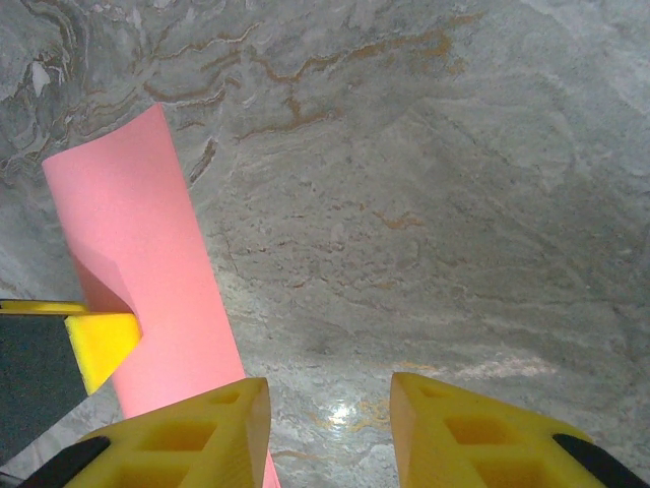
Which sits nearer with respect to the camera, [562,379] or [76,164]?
[562,379]

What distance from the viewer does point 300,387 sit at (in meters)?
0.16

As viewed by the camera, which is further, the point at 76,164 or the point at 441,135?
the point at 76,164

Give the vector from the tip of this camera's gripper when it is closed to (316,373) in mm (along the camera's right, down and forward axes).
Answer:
(-5, 15, 60)

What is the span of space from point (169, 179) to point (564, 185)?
0.15m

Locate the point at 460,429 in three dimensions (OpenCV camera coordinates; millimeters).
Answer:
(25, 34, 72)

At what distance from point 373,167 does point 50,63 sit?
0.21 meters

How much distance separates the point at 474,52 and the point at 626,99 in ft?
0.12

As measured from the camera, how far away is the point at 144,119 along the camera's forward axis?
183 millimetres

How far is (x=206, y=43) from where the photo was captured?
0.497 ft

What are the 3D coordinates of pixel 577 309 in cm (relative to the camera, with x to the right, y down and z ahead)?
(6.3, 1.6, 9.9)

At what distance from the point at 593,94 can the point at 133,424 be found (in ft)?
0.38

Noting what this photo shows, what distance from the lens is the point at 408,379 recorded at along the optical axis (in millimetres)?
85

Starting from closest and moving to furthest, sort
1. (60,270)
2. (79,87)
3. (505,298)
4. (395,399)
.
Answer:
(395,399) < (505,298) < (79,87) < (60,270)

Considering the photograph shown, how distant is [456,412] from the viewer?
0.234 ft

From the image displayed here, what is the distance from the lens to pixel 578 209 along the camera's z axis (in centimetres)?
9.4

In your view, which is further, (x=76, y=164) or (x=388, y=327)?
(x=76, y=164)

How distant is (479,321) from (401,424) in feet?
0.15

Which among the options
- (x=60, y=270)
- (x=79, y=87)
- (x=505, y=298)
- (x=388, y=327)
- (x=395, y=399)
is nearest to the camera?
(x=395, y=399)

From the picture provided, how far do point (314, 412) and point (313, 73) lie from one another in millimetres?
126

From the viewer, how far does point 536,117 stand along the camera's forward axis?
0.10 meters

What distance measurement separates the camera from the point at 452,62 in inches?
4.09

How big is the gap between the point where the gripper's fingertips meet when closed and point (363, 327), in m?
0.04

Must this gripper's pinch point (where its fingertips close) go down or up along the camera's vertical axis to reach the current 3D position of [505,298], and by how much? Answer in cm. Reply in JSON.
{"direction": "up", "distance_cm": 2.1}

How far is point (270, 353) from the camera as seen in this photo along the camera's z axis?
0.17 metres

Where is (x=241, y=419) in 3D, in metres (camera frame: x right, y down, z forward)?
(-0.015, 0.031, 0.070)

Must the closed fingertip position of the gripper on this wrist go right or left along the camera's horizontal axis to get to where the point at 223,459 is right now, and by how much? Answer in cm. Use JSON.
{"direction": "left", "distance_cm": 1.6}
